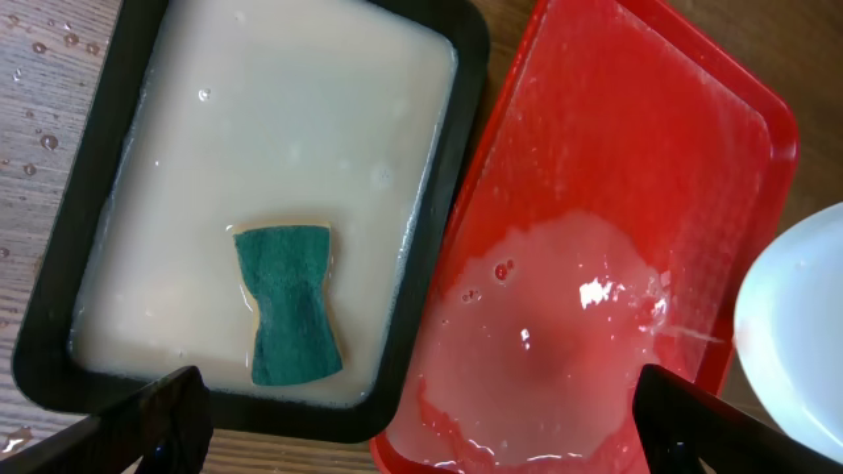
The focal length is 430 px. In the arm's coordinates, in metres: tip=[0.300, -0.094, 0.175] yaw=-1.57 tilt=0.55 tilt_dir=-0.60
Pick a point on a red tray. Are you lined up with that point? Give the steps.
Red tray: at (627, 98)
Going straight down, the gripper lands at: (326, 288)
Gap right in the image ≈ 0.238 m
Gap up in the image ≈ 0.146 m
Image right, in the arm's axes = (cos(yaw), sin(yaw)) = (cos(-1.57), sin(-1.57)) = (0.001, -1.000)
Image up, in the arm's axes = (-sin(yaw), cos(yaw)) = (1.000, 0.001)
Move = gap right × image right + gap up × image up = 0.238 × (0.001, -1.000) + 0.146 × (1.000, 0.001) = (0.146, -0.238) m
New position = tip + move = (0.300, -0.094) + (0.146, -0.238) = (0.446, -0.332) m
Distance to move = √(0.146² + (-0.238)²) = 0.279 m
Lined up (within 0.02 m)? 0.279 ≥ 0.02, so no
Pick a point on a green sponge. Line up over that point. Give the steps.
Green sponge: at (282, 250)
Going straight down, the gripper lands at: (326, 288)
Gap right in the image ≈ -0.026 m
Gap up in the image ≈ 0.024 m
Image right, in the arm's axes = (cos(yaw), sin(yaw)) = (cos(-1.57), sin(-1.57)) = (0.001, -1.000)
Image up, in the arm's axes = (-sin(yaw), cos(yaw)) = (1.000, 0.001)
Move = gap right × image right + gap up × image up = -0.026 × (0.001, -1.000) + 0.024 × (1.000, 0.001) = (0.024, 0.026) m
New position = tip + move = (0.300, -0.094) + (0.024, 0.026) = (0.324, -0.068) m
Distance to move = √(0.024² + 0.026²) = 0.035 m
Lined up before the move (within 0.02 m)? 0.035 ≥ 0.02, so no
